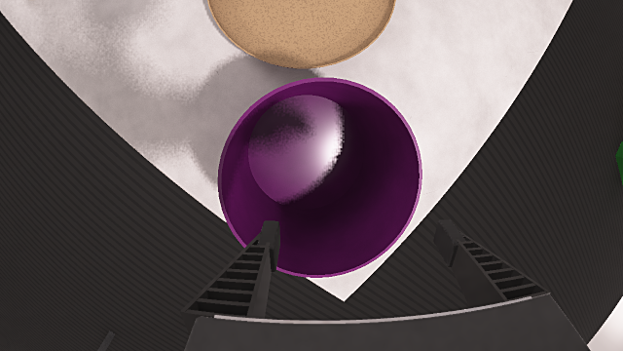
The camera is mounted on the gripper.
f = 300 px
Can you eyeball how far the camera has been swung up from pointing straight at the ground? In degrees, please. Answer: About 15 deg.
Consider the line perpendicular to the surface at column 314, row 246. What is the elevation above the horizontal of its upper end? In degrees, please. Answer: About 2 deg.
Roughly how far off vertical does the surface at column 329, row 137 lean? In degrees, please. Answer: About 90 deg.
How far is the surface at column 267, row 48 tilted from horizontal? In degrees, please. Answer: About 31 deg.
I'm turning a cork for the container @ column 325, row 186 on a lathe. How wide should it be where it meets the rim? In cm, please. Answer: About 13 cm.
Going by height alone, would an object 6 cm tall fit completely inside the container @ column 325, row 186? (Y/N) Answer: Y.
